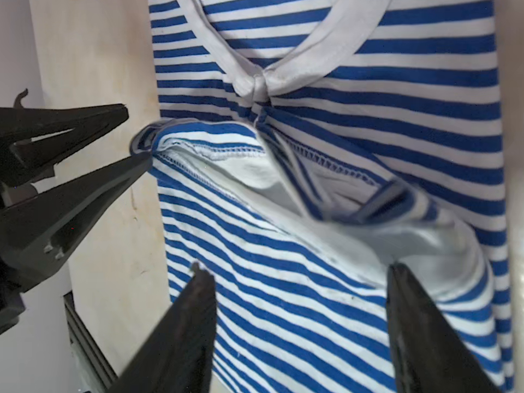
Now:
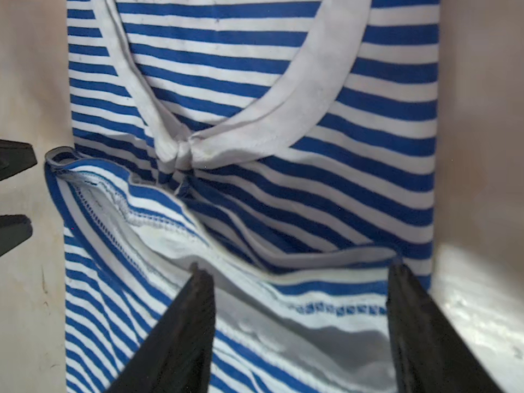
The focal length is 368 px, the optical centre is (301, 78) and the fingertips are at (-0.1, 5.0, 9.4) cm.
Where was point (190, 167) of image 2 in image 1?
[267, 96]
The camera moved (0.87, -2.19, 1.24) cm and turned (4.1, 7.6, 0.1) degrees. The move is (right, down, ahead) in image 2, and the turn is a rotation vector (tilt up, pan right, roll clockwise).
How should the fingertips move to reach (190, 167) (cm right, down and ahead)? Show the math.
In image 1: (267, 96)
Lens distortion: small, but non-square pixels can throw off triangulation
Estimated depth ≈ 15.7 cm
Right of the camera ≈ -4.7 cm
Down from the camera ≈ 3.6 cm
Offset = (right, down, depth) - fingertips = (-4.7, 3.6, 15.7) - (-0.1, 5.0, 9.4) = (-4.6, -1.4, 6.3) cm
Between the fingers? no
